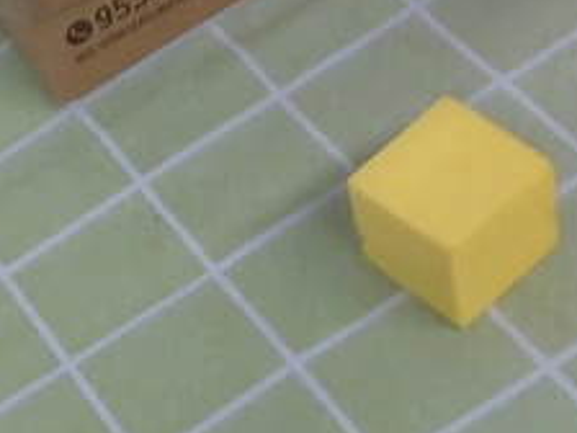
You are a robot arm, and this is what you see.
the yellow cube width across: 50 millimeters
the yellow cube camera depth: 381 millimeters
